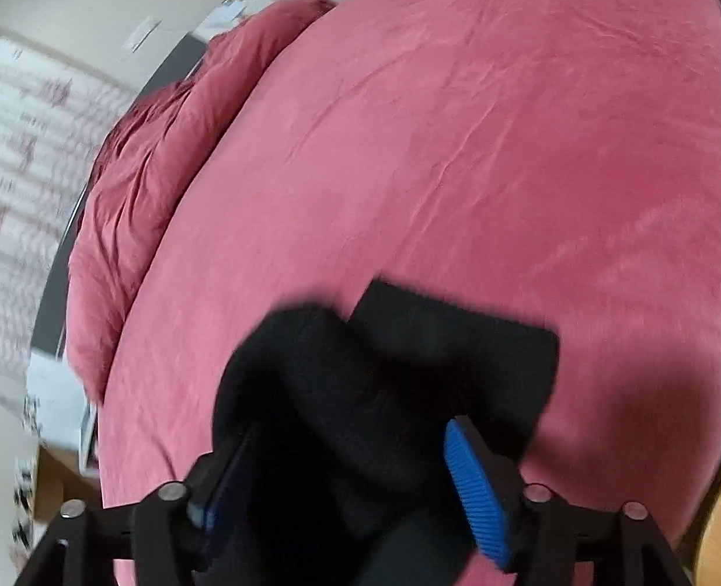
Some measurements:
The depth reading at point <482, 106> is 249 mm.
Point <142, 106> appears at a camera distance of 1382 mm.
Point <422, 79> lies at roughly 324 mm from the camera.
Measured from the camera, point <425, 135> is 282 mm away.
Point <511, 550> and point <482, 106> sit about 288 mm from each other.
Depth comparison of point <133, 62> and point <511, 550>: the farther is point <133, 62>.
